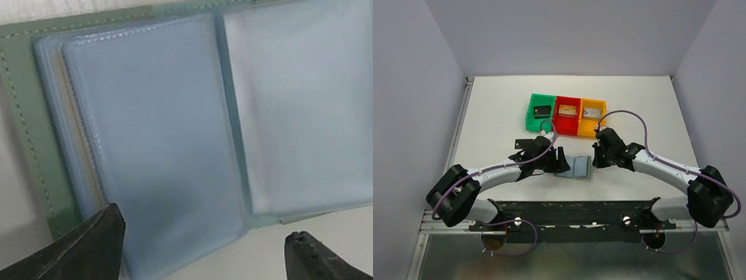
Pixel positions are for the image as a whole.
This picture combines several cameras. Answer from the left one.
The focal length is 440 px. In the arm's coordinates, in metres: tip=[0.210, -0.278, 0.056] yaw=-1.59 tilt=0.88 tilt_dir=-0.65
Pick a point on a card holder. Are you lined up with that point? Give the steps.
Card holder: at (157, 136)
Spot straight below the gripper: (163, 222)
Error right in the image ≈ -0.003 m
Error up in the image ≈ 0.033 m
Image right, in the arm's axes = (cos(yaw), sin(yaw)) = (cos(-1.59), sin(-1.59)) = (-0.019, -1.000)
Image up, in the arm's axes = (-sin(yaw), cos(yaw)) = (1.000, -0.019)
Move = error right × image right + error up × image up = -0.003 × (-0.019, -1.000) + 0.033 × (1.000, -0.019) = (0.033, 0.002) m
Target = tip + move = (0.210, -0.278) + (0.033, 0.002) = (0.243, -0.276) m
Length of the move = √(0.033² + 0.002²) = 0.033 m
Lined up (within 0.02 m)? 0.033 ≥ 0.02, so no
